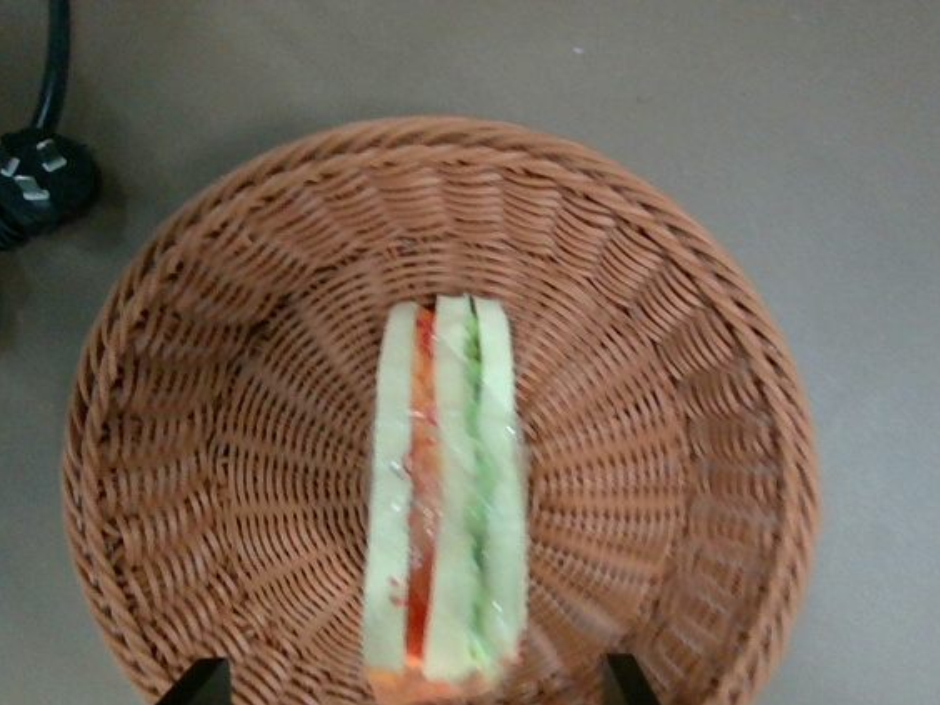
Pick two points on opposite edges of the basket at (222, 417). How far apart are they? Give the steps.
Real span ≈ 28.6 cm
Opposite edges: (64, 458), (815, 458)
Apparent span = 815 - 64 = 751 px
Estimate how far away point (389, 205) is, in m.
0.252
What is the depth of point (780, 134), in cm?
27.2
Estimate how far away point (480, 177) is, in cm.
23.7
